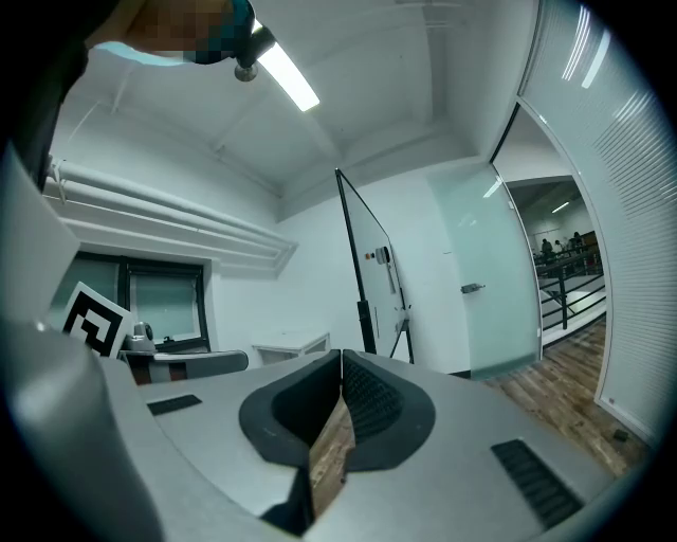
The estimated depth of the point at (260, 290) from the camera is 6.9 ft.
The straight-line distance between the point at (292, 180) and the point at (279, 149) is 2.2 ft.
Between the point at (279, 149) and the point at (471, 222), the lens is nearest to the point at (471, 222).
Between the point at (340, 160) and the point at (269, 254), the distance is 6.1 ft.
